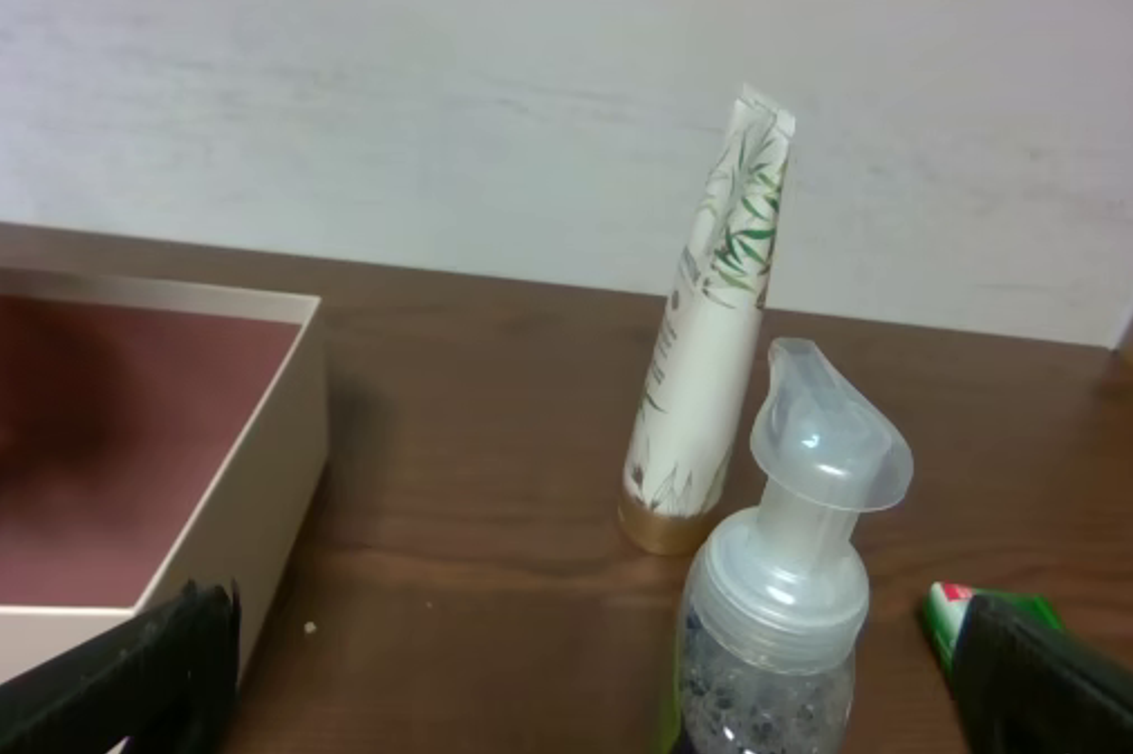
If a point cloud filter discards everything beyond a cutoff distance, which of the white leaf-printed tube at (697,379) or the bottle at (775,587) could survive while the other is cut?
The bottle
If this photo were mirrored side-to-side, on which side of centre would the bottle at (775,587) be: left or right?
Left
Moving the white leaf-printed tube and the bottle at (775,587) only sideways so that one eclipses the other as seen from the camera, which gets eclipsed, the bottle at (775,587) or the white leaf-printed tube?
The white leaf-printed tube
